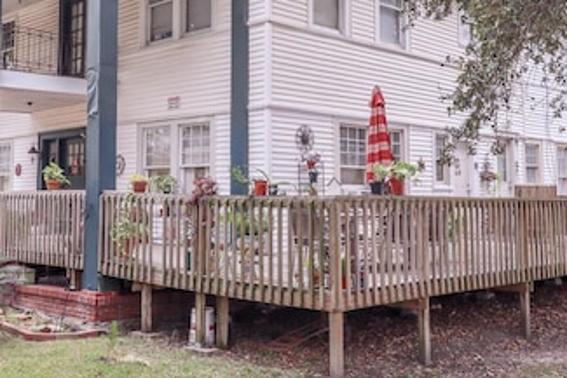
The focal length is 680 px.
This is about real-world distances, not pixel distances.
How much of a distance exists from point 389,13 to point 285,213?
6.99 m

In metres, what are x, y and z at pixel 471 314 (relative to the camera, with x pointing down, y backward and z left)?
(1.72, -9.82, -2.60)

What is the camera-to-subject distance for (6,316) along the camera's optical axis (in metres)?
7.95

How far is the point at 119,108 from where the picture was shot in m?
12.5

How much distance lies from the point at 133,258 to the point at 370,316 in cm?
323

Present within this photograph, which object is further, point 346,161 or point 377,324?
point 346,161

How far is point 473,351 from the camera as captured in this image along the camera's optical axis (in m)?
8.05

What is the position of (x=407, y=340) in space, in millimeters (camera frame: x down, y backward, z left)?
(1756, -8228, -1431)

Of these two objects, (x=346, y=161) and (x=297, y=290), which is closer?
(x=297, y=290)

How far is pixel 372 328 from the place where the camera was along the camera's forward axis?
866 cm

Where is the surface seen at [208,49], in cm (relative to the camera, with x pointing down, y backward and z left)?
(-232, -1107, 125)

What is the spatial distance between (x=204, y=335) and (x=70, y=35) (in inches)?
339

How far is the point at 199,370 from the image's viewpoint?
660 centimetres

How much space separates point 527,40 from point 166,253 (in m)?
4.61

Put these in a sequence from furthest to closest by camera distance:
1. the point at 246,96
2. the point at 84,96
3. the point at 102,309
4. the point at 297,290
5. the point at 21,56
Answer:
the point at 21,56 > the point at 84,96 > the point at 246,96 > the point at 102,309 > the point at 297,290

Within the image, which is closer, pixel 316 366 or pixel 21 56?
pixel 316 366

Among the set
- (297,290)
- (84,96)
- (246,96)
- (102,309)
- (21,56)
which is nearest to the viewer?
(297,290)

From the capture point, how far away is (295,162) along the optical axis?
10.7 m

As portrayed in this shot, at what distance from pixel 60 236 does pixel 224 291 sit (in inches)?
116

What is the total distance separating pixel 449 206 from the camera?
24.9 feet

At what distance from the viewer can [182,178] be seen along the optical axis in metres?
11.6

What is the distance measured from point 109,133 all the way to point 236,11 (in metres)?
3.20

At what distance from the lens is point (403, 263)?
6.98 metres
